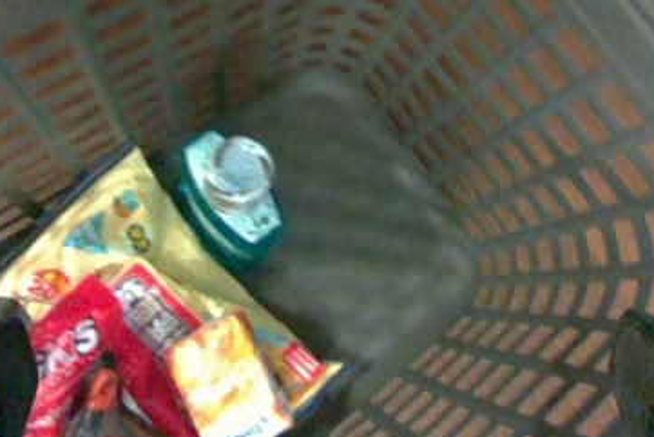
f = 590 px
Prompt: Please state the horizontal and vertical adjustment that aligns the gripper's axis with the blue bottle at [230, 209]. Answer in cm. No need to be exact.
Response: 5 centimeters to the left, 9 centimeters down.

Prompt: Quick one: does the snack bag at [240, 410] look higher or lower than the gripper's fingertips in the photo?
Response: Lower.

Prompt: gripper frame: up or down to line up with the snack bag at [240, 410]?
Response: Down.

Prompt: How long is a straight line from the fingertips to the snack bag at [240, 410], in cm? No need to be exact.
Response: 28 centimeters.

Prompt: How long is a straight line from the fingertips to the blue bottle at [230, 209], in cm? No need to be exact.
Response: 21 centimeters.

